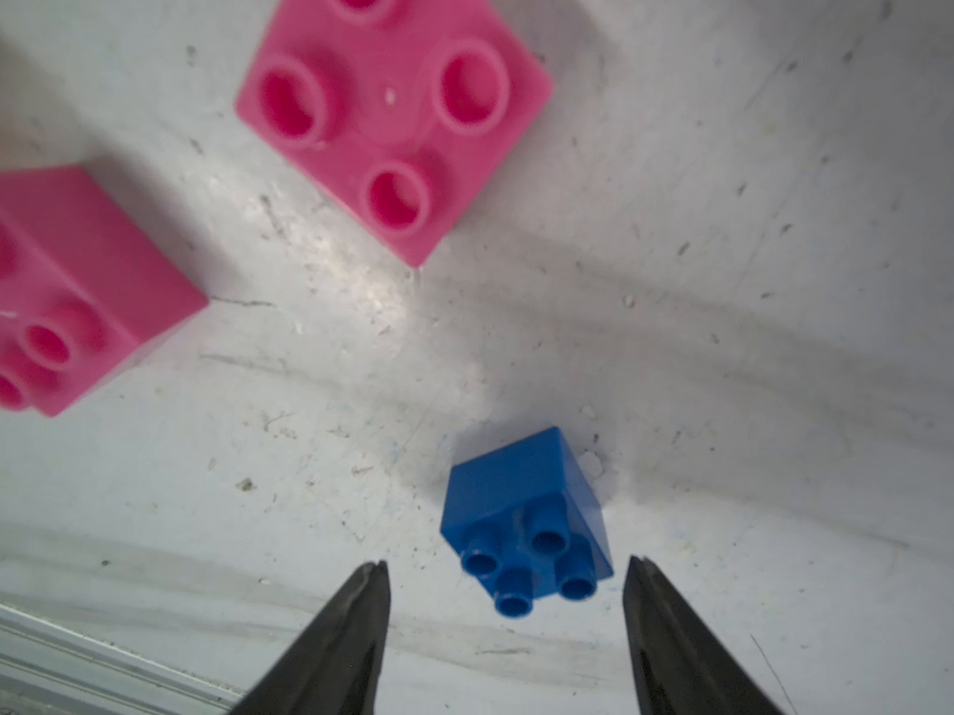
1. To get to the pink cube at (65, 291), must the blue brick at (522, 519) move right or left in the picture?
left
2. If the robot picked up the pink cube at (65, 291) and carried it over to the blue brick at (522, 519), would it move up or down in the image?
down
